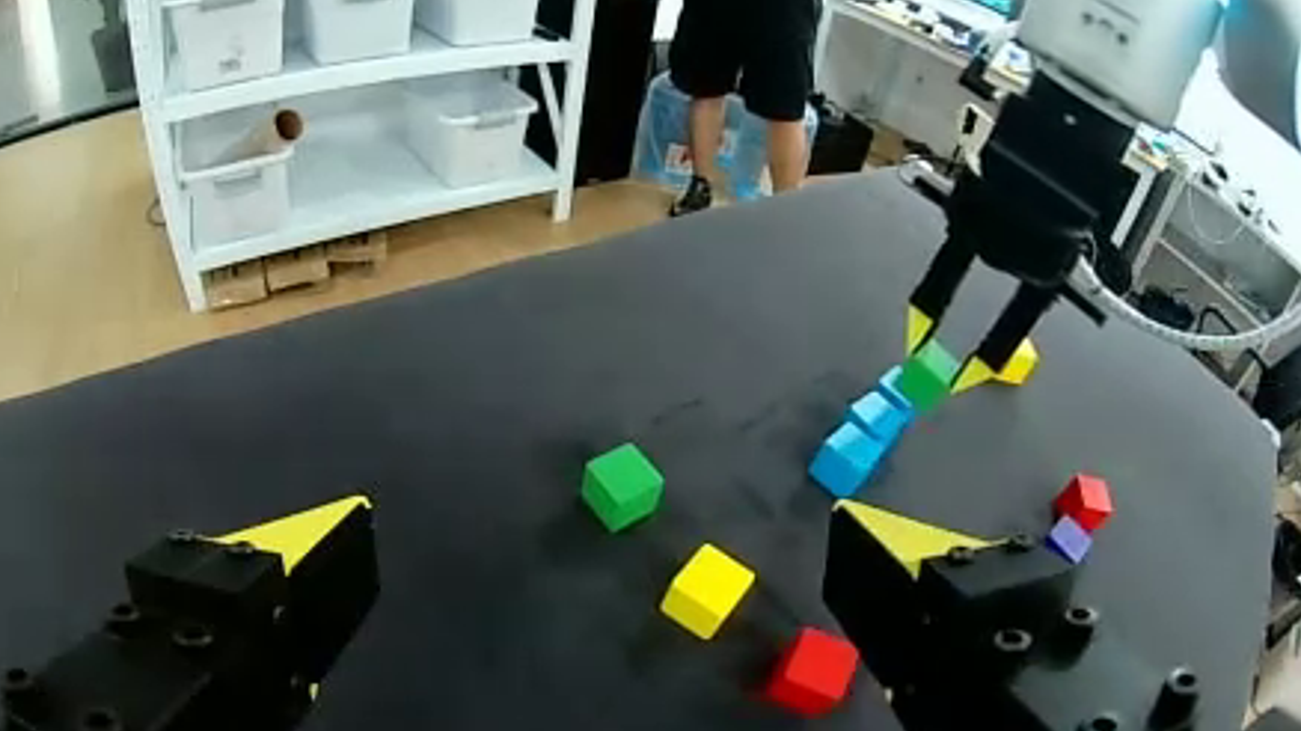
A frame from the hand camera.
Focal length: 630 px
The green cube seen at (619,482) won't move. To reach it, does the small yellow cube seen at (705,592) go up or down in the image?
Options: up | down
up
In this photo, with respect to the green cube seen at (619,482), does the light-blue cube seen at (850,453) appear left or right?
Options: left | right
right
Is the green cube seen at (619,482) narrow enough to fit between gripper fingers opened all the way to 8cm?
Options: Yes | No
Yes
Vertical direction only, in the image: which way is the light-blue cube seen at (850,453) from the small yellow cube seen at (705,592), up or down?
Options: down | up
up
